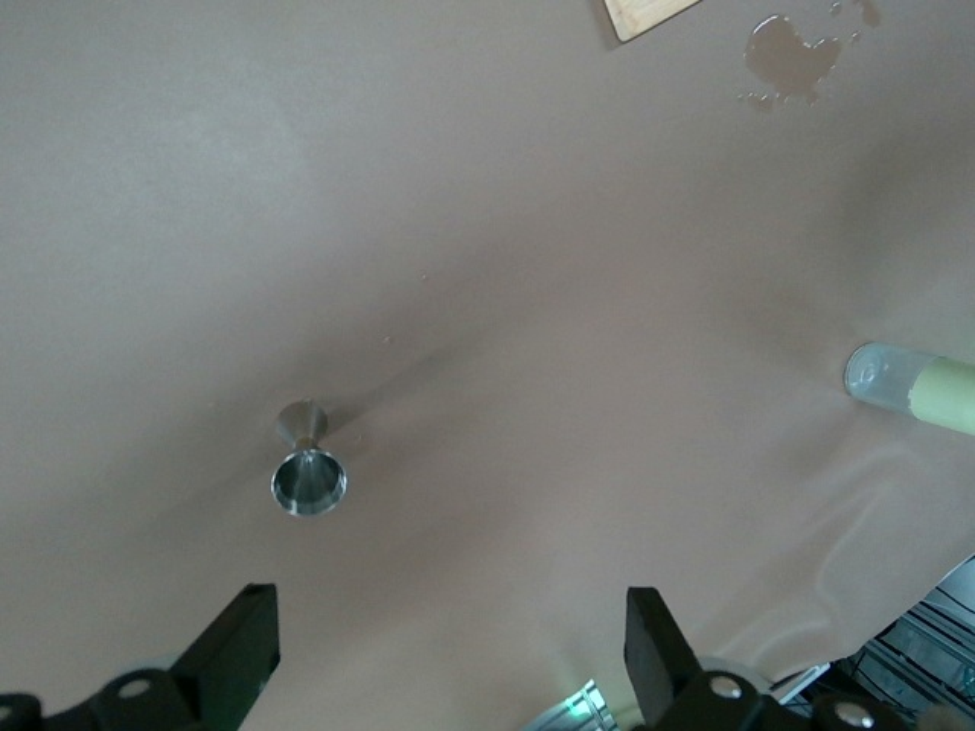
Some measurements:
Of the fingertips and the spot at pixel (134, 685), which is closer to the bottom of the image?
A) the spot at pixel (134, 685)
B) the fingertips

A

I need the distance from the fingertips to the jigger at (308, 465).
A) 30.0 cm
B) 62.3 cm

A

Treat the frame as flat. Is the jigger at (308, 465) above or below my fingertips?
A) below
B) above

B

